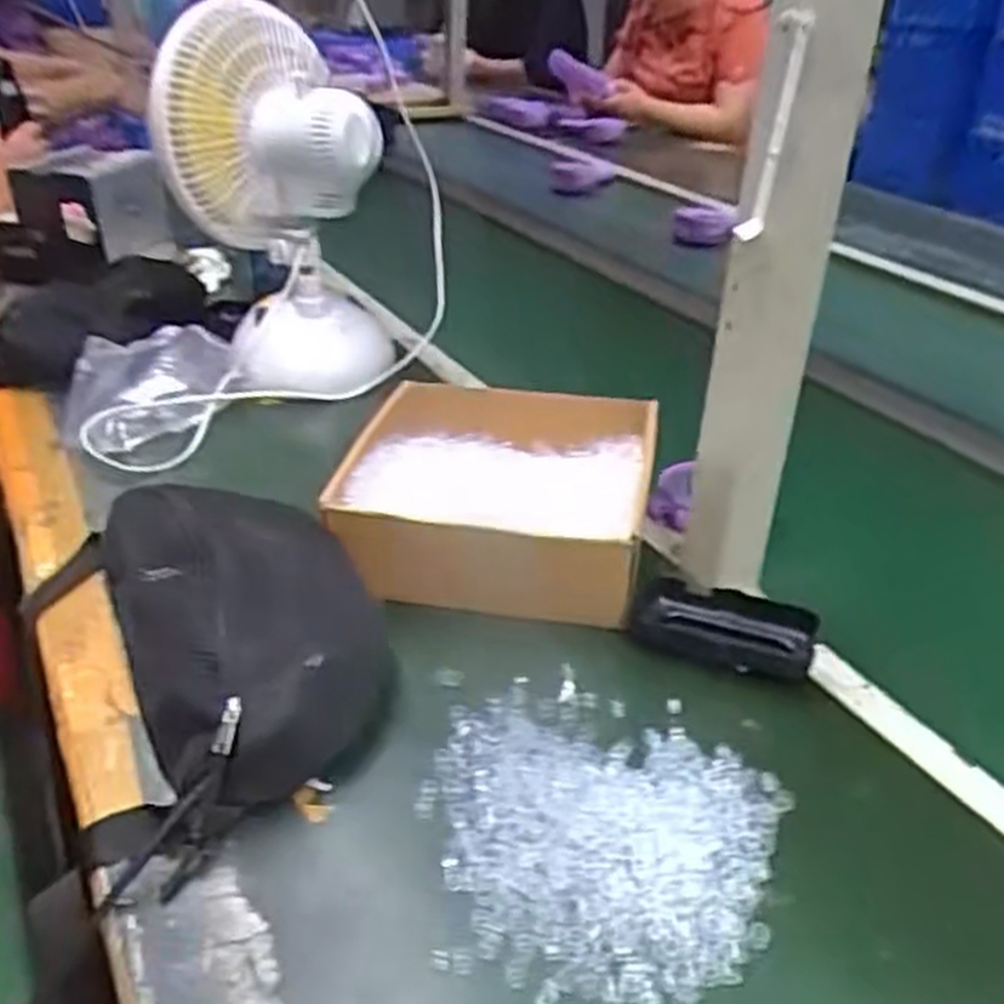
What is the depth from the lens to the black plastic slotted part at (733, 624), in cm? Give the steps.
Edges: (630, 606), (813, 653)
Real size across the line of sight ≈ 12.0 cm
Size in pixels = √((813 − 630)² + (653 − 606)²) = 189 px
Focal length ≈ 970 px
Distance from the camera = focal length × real size ÷ size in pixels = 970 × 12.0 ÷ 189 = 61.6 cm
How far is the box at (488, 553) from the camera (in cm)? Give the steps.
Edges: (318, 499), (645, 499)
Real size across the line of sight ≈ 23.4 cm
Size in pixels = 645 − 318 = 327 px
Distance from the camera = focal length × real size ÷ size in pixels = 970 × 23.4 ÷ 327 = 69.4 cm
